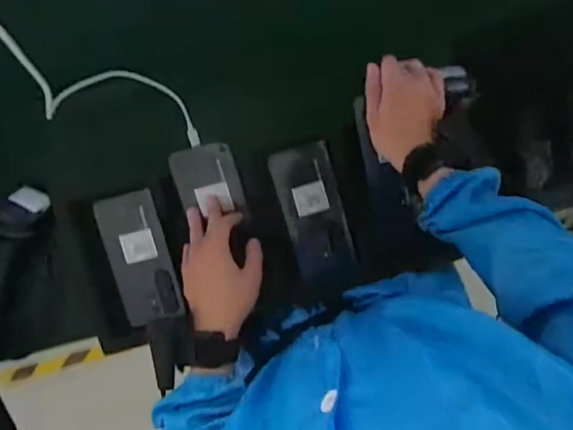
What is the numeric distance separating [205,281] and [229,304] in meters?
0.04

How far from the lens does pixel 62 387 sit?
204.5 centimetres

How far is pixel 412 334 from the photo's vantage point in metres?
0.43

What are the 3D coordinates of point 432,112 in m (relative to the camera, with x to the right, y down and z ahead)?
(0.162, -0.114, 0.559)

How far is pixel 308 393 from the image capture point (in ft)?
1.38

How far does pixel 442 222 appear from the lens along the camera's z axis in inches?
19.74

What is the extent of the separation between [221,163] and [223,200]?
0.04 metres

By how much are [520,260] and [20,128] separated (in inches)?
27.90

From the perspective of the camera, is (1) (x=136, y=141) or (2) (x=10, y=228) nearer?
(1) (x=136, y=141)

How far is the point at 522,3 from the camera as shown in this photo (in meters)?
0.71

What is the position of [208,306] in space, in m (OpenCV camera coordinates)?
(-0.079, 0.094, 0.526)

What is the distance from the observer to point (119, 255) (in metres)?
0.66

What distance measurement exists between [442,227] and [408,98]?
0.15m

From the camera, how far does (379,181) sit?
25.22 inches

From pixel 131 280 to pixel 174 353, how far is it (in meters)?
0.16

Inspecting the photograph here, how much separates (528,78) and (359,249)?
0.36m

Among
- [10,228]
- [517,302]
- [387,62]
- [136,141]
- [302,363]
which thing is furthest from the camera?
[10,228]

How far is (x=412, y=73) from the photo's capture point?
0.57m

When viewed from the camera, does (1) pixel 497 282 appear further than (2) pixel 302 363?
No

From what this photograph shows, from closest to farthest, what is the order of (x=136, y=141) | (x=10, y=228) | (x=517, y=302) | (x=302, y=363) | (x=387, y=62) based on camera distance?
(x=517, y=302) → (x=302, y=363) → (x=387, y=62) → (x=136, y=141) → (x=10, y=228)

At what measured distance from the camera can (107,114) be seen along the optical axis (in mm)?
613

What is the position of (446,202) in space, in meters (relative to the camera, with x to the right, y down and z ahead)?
(0.161, -0.012, 0.506)

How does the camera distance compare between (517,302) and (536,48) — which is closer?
(517,302)
